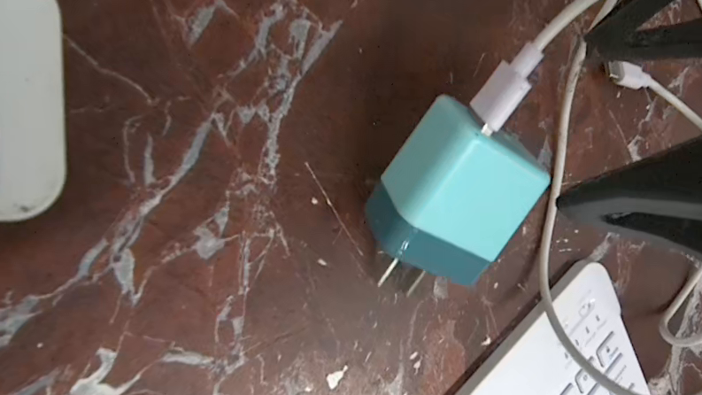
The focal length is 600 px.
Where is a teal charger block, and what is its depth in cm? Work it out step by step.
Position in the image: (462, 183)
Edge pixels: (405, 262), (499, 133)
Size in the image = √((499 - 405)² + (262 - 133)²) = 160 px
True size ≈ 4.6 cm
Distance = focal length × true size / size in the image = 600 × 4.6 / 160 = 17.2 cm
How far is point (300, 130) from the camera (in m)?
0.188
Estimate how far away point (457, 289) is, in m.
0.225
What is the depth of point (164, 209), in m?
0.165
